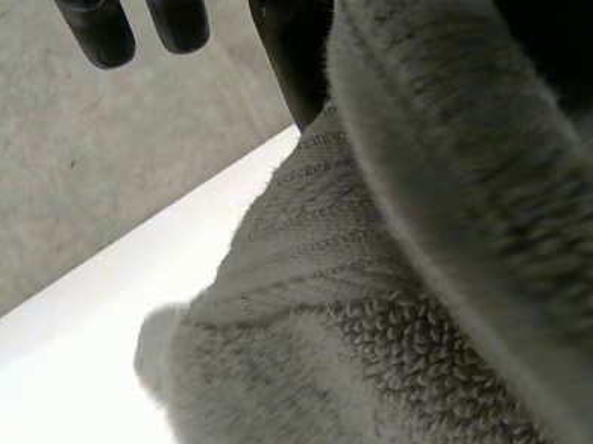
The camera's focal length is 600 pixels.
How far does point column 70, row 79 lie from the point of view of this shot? Approx. 0.673 m.
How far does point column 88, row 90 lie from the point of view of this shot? Approx. 0.683 m.
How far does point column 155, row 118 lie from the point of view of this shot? Approx. 0.716 m.
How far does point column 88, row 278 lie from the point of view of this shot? Approx. 0.668 m.
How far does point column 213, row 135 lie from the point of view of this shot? Approx. 0.745 m.
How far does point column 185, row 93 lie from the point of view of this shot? Approx. 0.722 m.
